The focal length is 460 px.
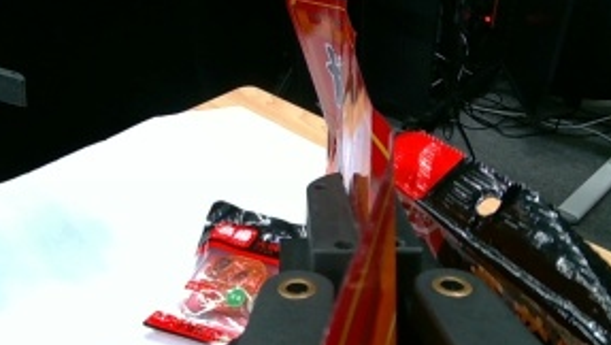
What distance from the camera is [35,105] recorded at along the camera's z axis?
1.208 m

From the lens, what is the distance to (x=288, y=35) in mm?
1647

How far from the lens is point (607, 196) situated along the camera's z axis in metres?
1.488

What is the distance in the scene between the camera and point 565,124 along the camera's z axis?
181.9 cm

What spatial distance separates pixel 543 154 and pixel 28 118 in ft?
5.523

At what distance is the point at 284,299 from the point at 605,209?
167.0cm

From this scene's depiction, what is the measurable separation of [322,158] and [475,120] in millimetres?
1524

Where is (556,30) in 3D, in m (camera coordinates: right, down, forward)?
(0.826, -0.466, 1.515)

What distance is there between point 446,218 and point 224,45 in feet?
4.816

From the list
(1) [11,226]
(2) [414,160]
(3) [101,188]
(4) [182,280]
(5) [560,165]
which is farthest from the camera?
(5) [560,165]

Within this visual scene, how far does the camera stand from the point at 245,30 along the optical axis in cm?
158.2

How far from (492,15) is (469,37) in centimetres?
16.1

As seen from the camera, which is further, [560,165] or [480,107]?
[480,107]

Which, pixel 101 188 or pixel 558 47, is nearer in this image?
pixel 101 188

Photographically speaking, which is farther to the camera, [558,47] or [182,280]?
[558,47]

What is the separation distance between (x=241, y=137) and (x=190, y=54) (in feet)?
3.163

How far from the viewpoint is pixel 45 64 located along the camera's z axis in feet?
3.923

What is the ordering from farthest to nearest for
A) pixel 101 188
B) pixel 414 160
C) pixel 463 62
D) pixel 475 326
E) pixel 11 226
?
pixel 463 62, pixel 101 188, pixel 11 226, pixel 414 160, pixel 475 326

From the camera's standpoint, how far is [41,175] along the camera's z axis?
56.7 centimetres

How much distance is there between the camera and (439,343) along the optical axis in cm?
6.0

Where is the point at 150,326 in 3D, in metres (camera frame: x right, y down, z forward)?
(-0.125, 0.124, 0.371)

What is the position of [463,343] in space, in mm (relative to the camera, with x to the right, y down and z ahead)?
(20, 21, 57)

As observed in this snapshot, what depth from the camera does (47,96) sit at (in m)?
1.225
